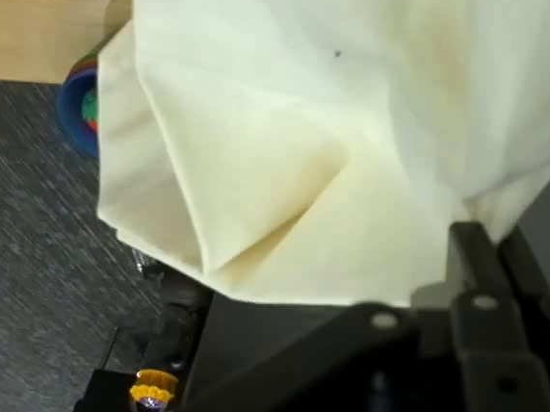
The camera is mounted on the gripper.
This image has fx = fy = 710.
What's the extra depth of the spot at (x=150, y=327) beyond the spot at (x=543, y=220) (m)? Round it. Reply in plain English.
Roughly 1.1 meters farther from the camera.
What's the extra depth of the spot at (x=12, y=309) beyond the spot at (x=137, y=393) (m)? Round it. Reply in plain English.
Roughly 1.0 meters farther from the camera.
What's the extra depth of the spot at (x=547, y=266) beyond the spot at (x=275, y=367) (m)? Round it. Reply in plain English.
Roughly 2.4 meters farther from the camera.
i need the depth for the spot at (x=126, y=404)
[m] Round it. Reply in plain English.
Approximately 3.0 meters.
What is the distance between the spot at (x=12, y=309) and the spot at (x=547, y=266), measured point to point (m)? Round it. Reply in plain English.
The distance is about 2.5 meters.
